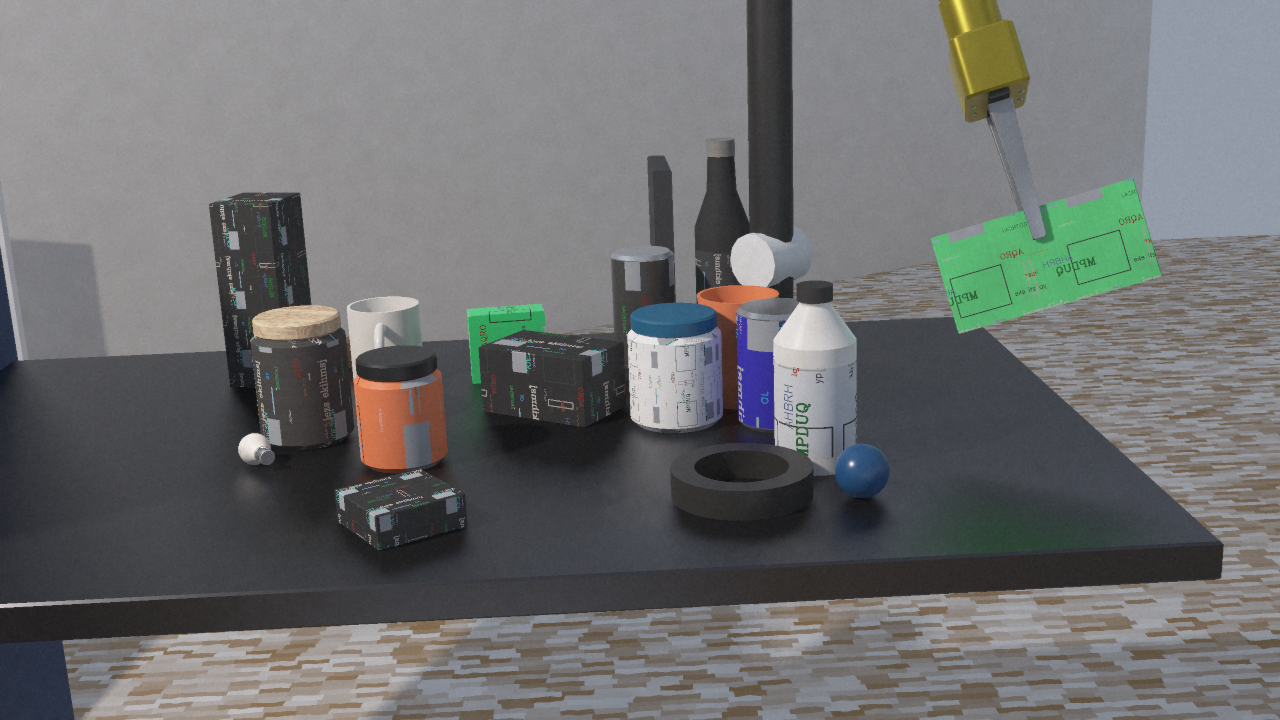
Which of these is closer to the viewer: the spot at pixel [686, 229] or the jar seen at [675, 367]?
the jar seen at [675, 367]
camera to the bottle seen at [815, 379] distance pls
approx. 1.18m
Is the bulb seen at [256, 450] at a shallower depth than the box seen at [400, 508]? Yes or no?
no
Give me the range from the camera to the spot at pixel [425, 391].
approx. 1.23m
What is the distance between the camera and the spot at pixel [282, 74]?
approx. 4.26m
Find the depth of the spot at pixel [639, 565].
approx. 1.04m
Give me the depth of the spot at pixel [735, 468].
approx. 1.20m
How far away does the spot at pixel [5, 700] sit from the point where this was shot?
approx. 1.60m
